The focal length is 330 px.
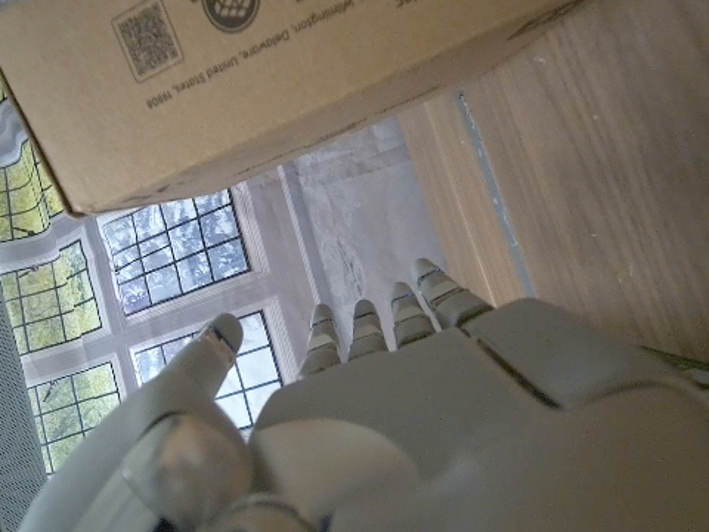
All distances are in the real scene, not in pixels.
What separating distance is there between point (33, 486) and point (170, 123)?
4.486ft

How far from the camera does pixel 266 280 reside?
1.765 feet

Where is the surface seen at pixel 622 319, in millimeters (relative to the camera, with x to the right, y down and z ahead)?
(130, 25, 180)

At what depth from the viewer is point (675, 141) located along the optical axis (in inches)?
4.87

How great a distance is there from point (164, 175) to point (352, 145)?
462 millimetres

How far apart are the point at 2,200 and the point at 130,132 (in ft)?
2.900

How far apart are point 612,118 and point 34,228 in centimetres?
94.8

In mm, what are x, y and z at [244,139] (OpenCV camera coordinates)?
(-39, -41, 113)

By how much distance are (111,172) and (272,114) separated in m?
0.064

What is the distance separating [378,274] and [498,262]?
9.32 inches

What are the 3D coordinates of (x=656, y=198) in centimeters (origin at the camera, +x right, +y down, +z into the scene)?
(11.0, -2.3, 13.8)

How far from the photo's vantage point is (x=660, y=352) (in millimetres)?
161

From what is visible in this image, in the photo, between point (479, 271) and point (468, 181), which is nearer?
point (468, 181)

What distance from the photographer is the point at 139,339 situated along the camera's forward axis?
22.11 inches

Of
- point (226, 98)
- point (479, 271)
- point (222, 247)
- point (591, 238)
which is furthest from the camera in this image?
point (222, 247)

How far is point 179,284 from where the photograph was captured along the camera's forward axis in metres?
0.551

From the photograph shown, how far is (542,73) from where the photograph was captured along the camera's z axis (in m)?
0.177

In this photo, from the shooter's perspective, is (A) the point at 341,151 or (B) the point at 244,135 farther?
(A) the point at 341,151

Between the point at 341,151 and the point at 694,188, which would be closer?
the point at 694,188

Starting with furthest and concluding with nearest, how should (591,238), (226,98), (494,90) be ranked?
(494,90), (591,238), (226,98)

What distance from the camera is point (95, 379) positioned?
588 mm

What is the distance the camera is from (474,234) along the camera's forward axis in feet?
1.175

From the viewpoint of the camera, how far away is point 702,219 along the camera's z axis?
12.4 cm
